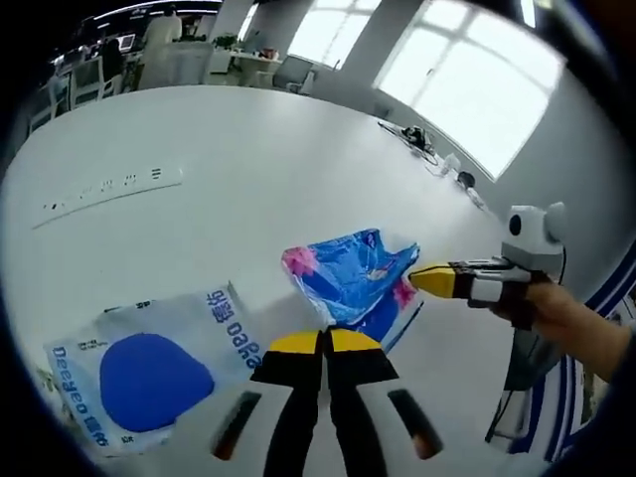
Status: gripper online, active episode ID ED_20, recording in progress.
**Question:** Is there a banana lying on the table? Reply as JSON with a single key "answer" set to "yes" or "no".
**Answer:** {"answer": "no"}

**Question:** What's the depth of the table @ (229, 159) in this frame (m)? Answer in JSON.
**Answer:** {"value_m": 0.297}

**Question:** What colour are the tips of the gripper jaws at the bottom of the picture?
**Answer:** Yellow

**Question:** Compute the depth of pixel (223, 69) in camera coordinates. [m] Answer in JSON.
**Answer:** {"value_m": 3.055}

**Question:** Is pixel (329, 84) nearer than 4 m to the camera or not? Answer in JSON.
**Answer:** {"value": true}

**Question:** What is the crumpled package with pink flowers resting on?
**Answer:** It is resting on the large white table.

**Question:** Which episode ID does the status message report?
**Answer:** ED_20

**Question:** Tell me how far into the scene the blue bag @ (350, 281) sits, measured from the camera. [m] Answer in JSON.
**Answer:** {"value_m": 0.152}

